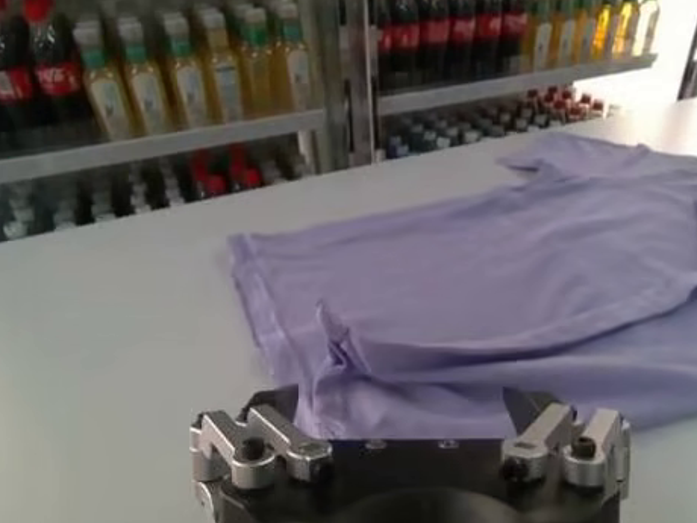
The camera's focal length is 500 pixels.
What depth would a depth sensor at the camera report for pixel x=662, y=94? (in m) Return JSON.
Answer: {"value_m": 1.80}
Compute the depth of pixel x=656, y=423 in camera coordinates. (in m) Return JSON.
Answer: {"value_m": 0.26}
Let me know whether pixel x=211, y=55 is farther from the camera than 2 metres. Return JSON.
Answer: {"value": false}
